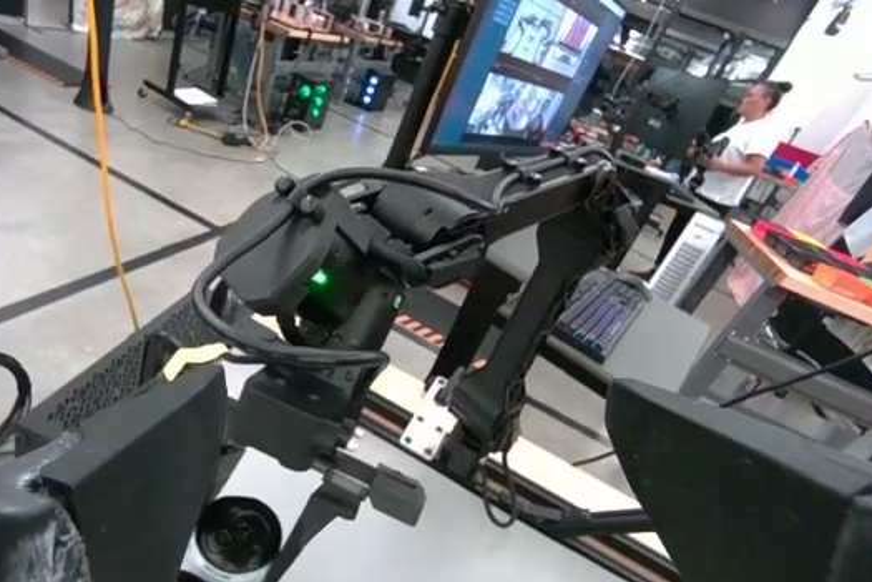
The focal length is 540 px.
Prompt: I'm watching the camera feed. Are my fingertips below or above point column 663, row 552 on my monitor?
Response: above

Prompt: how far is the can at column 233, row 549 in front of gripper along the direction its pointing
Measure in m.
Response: around 0.159 meters

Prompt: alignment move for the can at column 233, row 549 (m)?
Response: left by 0.091 meters and down by 0.196 meters

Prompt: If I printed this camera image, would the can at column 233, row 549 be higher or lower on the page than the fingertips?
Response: lower

